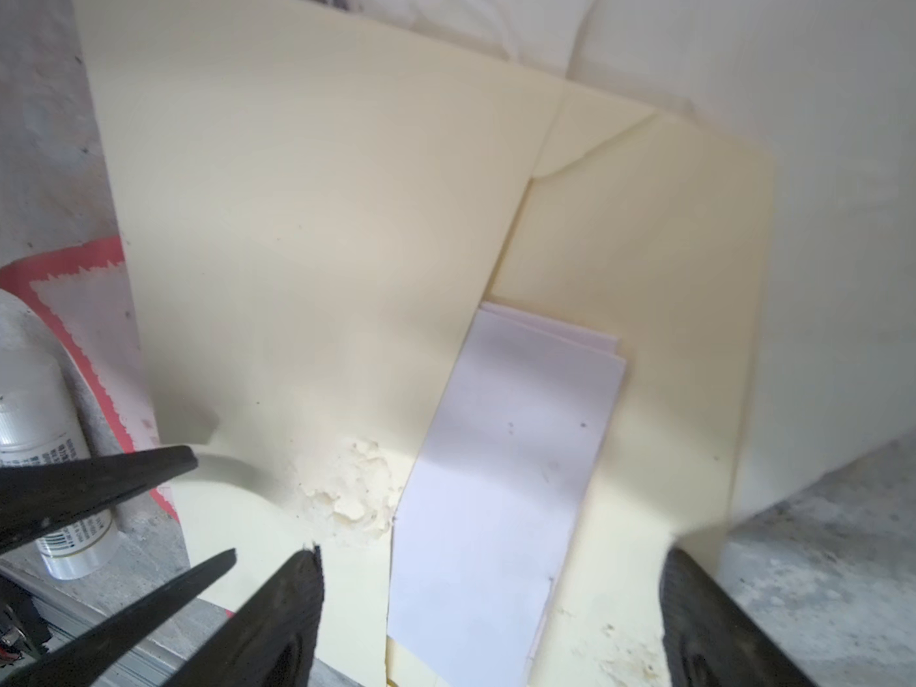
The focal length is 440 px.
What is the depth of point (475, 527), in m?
0.121
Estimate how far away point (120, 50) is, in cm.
9.8
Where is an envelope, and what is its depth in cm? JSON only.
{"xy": [352, 175], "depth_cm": 9.2}
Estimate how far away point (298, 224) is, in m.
0.101
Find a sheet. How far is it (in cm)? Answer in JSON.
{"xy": [504, 465], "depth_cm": 11.0}
